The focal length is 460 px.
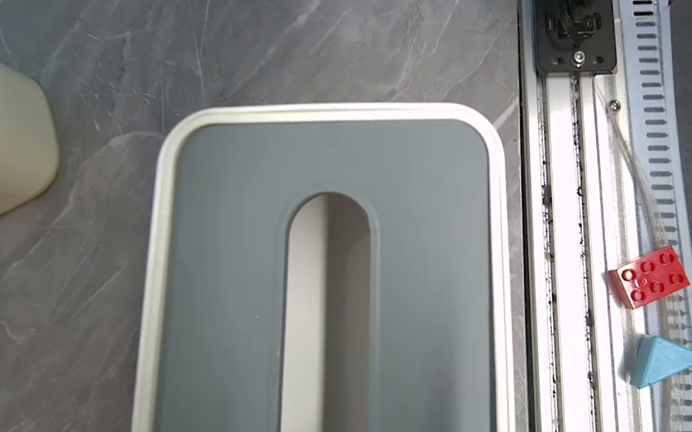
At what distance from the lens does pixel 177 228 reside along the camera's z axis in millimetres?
180

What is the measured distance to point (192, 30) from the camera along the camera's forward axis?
0.480 m

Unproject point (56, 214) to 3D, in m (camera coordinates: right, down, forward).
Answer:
(-0.253, -0.002, 0.480)

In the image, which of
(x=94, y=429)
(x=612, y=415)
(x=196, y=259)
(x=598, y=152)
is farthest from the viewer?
(x=94, y=429)

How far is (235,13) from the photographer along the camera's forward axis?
0.472 m

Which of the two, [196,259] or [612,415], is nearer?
[196,259]

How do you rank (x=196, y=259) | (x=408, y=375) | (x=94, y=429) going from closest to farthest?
(x=408, y=375)
(x=196, y=259)
(x=94, y=429)

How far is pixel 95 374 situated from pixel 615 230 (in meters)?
0.454

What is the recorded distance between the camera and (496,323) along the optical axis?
0.150 metres

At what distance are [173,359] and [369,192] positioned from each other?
0.084 m

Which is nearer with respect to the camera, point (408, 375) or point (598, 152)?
point (408, 375)

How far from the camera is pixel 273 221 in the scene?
0.173 m

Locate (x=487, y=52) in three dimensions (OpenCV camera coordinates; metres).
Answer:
(0.131, -0.141, 0.407)

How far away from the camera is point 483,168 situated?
15.8 cm

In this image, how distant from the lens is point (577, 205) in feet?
1.218

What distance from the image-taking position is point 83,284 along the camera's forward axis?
0.462m

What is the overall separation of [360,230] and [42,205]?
0.416 m

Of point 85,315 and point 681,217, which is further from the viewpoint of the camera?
point 85,315

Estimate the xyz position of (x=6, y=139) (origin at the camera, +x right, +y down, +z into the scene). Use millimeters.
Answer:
(-261, -58, 427)

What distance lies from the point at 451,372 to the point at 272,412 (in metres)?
0.060

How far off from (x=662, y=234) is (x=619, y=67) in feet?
0.475

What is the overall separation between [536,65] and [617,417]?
11.29 inches

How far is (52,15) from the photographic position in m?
0.517
